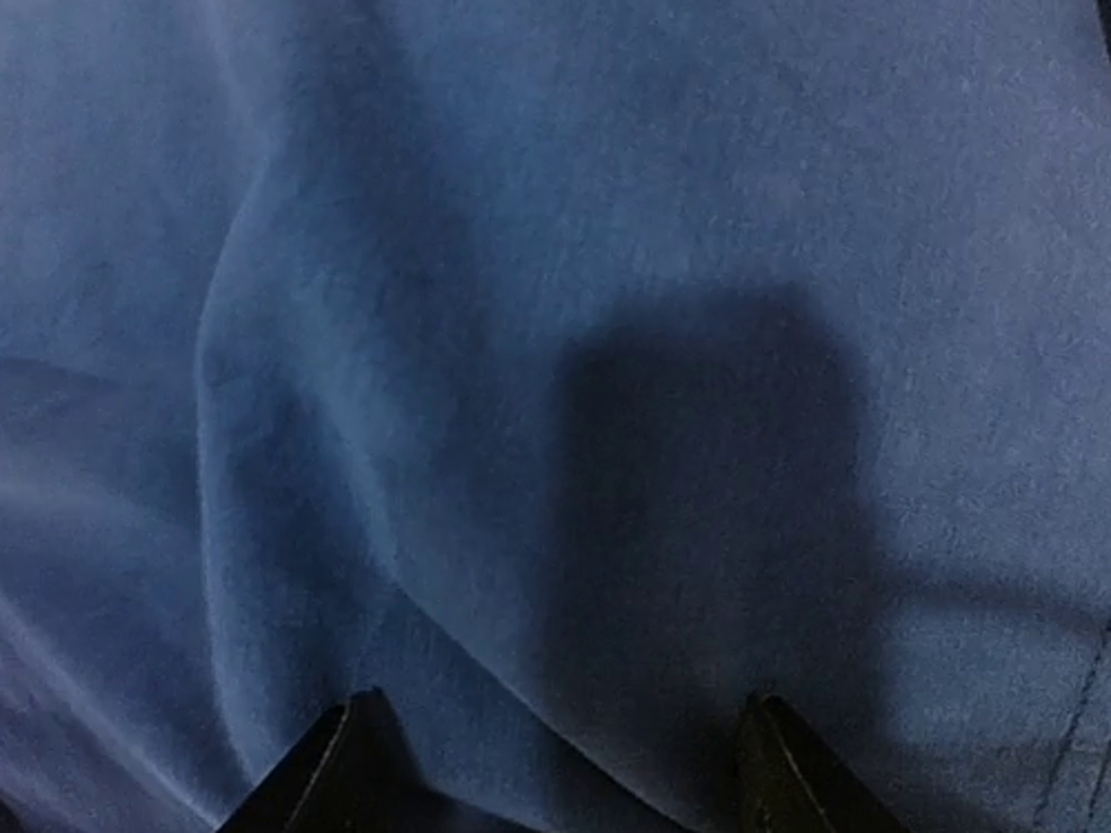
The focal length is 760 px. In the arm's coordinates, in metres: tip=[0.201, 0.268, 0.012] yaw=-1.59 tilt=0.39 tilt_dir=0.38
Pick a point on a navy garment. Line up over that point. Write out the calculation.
Navy garment: at (574, 287)
Where the gripper would land: (554, 743)
Error right in the image ≈ 0.003 m
Error up in the image ≈ 0.060 m
Image right, in the arm's axes = (cos(yaw), sin(yaw)) = (cos(-1.59), sin(-1.59)) = (-0.019, -1.000)
Image up, in the arm's axes = (-sin(yaw), cos(yaw)) = (1.000, -0.019)
Move = error right × image right + error up × image up = 0.003 × (-0.019, -1.000) + 0.060 × (1.000, -0.019) = (0.060, -0.004) m
New position = tip + move = (0.201, 0.268) + (0.060, -0.004) = (0.261, 0.264) m
Length of the move = √(0.060² + (-0.004)²) = 0.060 m
Already lined up (within 0.02 m)? 0.060 ≥ 0.02, so no
